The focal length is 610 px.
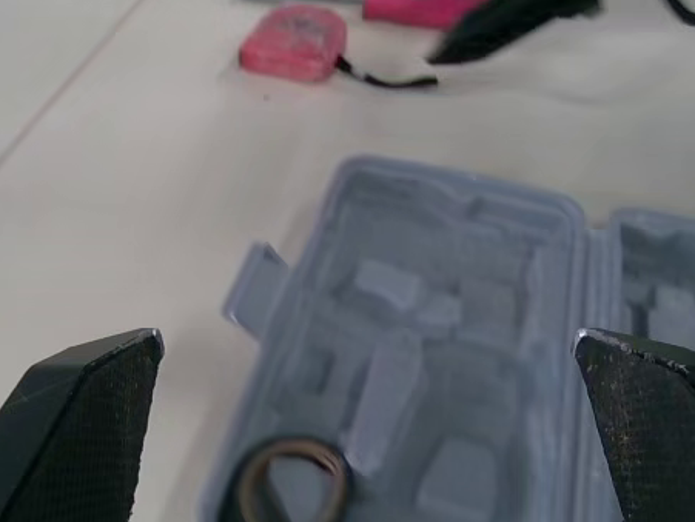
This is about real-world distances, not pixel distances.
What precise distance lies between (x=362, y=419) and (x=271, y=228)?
0.113 meters

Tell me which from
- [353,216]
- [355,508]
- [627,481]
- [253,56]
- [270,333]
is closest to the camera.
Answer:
[627,481]

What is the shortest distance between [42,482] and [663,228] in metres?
0.288

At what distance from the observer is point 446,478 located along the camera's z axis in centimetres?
21.8

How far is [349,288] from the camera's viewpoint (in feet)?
0.875

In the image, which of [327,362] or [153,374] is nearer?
[153,374]

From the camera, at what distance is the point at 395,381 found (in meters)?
0.237

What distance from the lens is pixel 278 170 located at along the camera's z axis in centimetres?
32.7

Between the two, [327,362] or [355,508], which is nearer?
[355,508]

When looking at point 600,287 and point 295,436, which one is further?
point 600,287

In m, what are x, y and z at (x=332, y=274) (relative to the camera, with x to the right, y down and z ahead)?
(-0.007, 0.006, 0.273)

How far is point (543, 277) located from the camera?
27.3cm

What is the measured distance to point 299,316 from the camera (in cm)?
25.5

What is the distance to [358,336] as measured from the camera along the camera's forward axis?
25.4 centimetres

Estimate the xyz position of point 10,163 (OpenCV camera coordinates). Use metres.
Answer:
(-0.187, -0.054, 0.330)

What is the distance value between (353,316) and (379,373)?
0.032m

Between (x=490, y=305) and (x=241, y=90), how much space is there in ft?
0.680

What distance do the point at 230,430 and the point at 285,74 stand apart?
0.242 m

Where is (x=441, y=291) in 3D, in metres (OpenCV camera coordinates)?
(0.042, 0.014, 0.274)

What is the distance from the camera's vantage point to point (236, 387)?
244 millimetres

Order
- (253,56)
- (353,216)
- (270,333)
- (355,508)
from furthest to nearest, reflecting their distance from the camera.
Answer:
(253,56) → (353,216) → (270,333) → (355,508)

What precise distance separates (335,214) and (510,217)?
8.4cm

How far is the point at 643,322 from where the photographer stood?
0.849 ft
